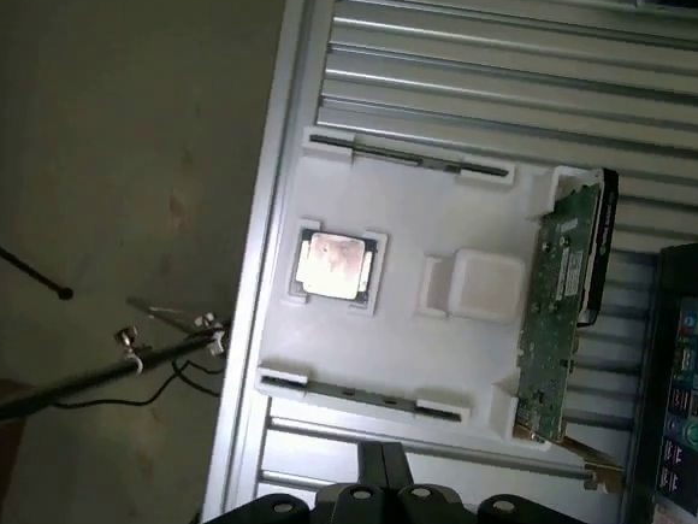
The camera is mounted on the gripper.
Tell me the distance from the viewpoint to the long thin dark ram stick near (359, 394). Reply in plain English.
0.32 m.
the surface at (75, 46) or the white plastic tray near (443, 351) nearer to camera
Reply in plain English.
The white plastic tray near (443, 351) is nearer the lens.
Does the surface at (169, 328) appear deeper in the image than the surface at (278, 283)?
Yep.
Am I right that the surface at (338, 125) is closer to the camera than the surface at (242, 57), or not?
Yep.
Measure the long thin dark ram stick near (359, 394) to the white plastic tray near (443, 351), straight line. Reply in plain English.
It comes to 0.07 m.
